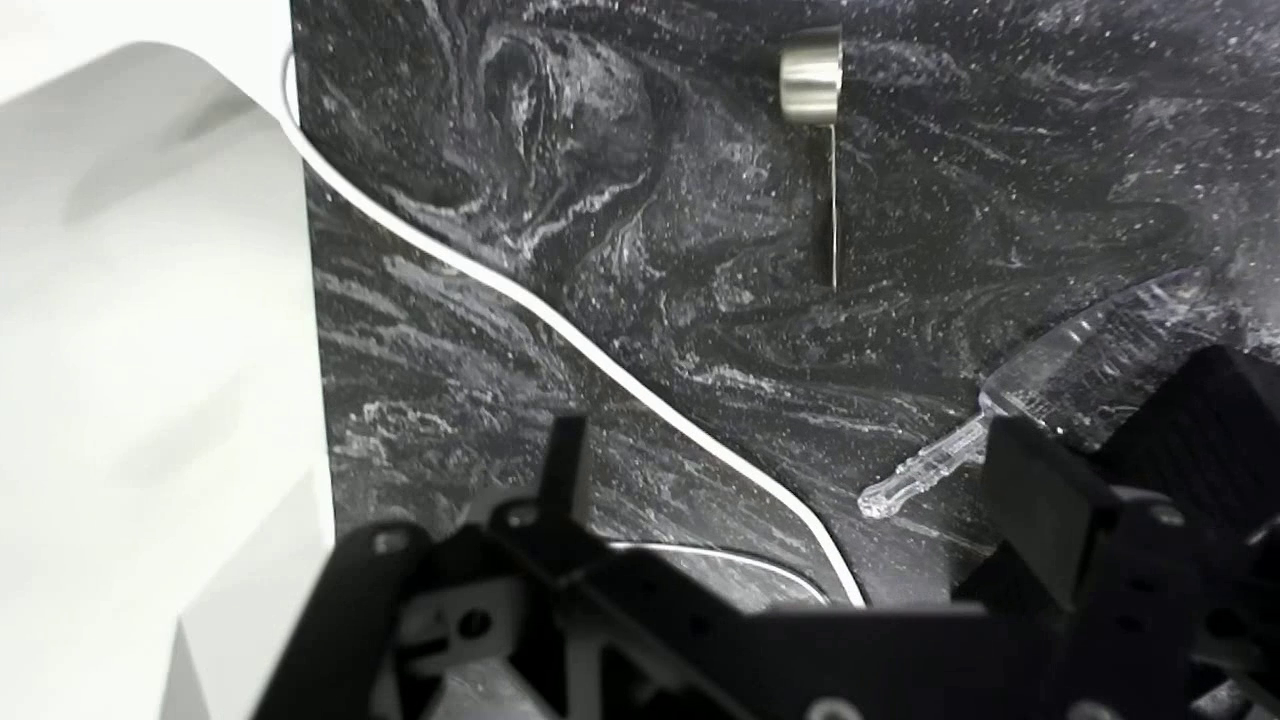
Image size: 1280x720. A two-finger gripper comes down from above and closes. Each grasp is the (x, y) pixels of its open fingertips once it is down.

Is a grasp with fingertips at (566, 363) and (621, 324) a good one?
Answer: Yes

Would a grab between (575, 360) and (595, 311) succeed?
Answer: Yes

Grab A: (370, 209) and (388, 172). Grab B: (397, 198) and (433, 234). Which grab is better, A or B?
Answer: A

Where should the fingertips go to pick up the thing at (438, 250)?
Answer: [[365, 226], [400, 159]]

